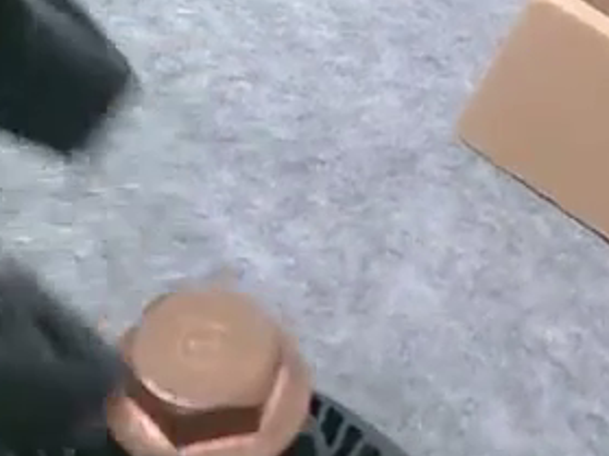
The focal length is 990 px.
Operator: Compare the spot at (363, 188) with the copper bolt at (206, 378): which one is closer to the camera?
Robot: The copper bolt at (206, 378).
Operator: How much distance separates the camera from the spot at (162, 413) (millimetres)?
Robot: ~100 millimetres.
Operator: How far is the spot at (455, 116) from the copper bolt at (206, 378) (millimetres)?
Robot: ~249 millimetres.
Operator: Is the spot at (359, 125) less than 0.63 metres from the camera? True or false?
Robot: True.
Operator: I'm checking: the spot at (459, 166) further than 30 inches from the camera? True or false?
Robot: False.
